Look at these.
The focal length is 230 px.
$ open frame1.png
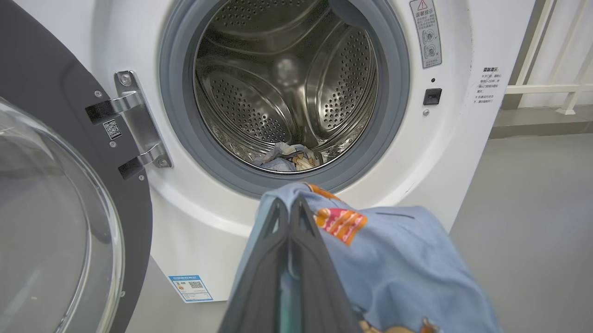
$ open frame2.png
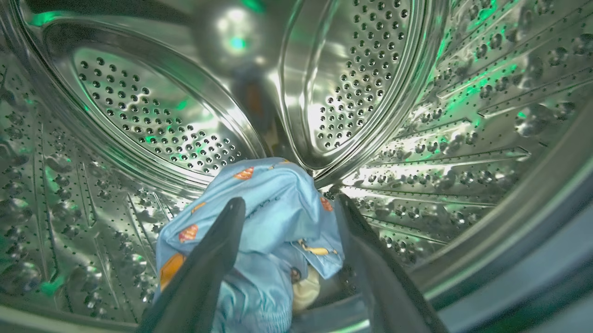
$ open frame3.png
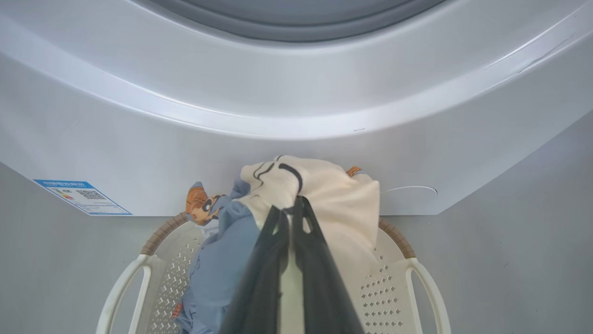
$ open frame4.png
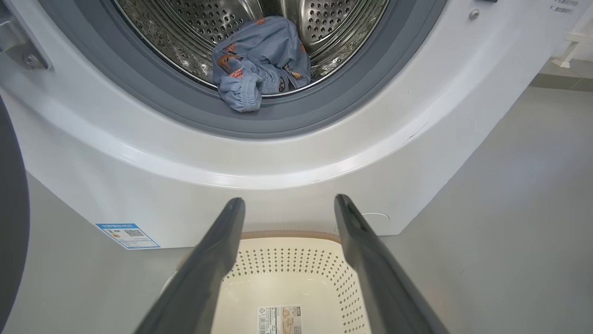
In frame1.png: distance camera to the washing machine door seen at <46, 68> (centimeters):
17.5
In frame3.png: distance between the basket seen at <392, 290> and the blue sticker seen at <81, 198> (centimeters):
39.7
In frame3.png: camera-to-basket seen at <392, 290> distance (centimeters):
25.2
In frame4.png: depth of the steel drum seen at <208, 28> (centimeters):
48.1
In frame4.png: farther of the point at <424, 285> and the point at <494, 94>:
point at <424, 285>
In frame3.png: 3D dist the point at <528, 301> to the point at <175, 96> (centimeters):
55.0
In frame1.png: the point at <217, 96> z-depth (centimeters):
63.4
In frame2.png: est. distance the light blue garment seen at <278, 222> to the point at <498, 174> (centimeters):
20.0
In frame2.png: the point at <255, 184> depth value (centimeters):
16.8
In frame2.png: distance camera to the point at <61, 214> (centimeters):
22.5
